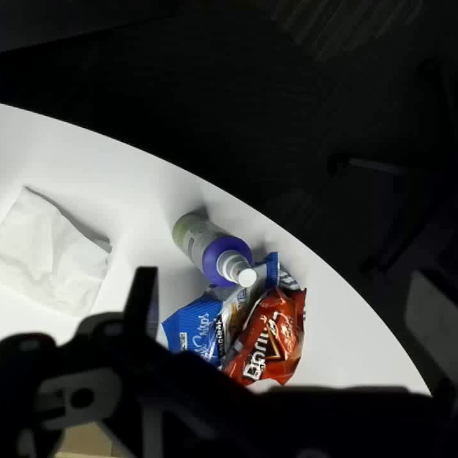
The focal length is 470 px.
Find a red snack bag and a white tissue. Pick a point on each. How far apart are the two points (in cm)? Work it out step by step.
Red snack bag: pixel (270, 341), depth ~ 55.1 cm
White tissue: pixel (41, 258), depth ~ 52.8 cm
Difference across the image ~ 28.1 cm
Depth difference = 55.1 - 52.8 = 2.3 cm
Distance = sqrt(difference across the image**2 + depth difference**2) = sqrt(28.1**2 + 2.3**2) = 28.2 cm
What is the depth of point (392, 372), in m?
0.73
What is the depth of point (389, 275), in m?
1.61
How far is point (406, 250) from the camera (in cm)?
154.7
